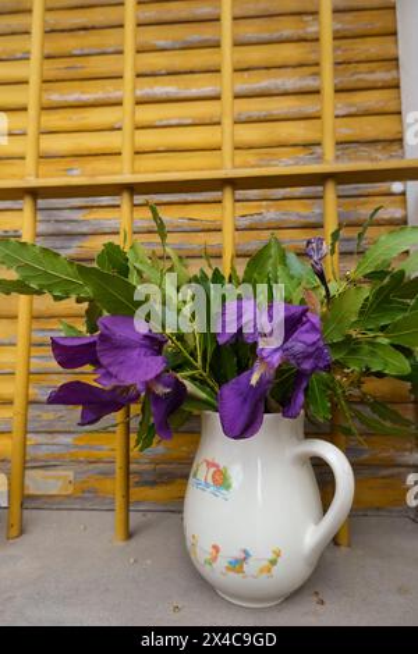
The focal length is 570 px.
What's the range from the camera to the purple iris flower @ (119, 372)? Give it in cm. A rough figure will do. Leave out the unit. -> 43
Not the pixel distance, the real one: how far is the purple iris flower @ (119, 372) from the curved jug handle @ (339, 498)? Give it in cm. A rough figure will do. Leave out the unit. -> 20
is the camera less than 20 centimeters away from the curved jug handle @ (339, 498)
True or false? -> false
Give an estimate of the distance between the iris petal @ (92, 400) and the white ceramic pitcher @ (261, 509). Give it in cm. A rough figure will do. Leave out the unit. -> 17
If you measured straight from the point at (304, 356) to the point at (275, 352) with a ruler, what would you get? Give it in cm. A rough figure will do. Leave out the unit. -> 2
